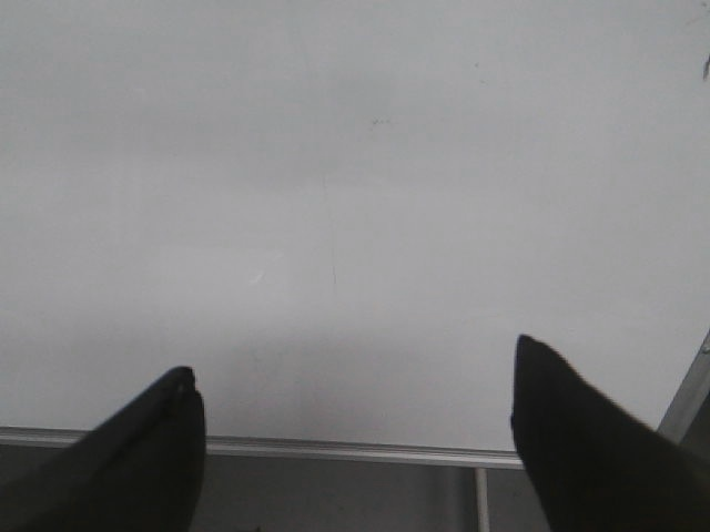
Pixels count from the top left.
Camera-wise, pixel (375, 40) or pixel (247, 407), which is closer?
pixel (375, 40)
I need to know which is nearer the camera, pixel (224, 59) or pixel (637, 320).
pixel (224, 59)
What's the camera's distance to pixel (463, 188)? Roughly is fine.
296mm
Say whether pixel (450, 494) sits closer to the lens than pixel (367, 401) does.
no
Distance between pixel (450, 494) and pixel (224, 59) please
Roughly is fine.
1011mm
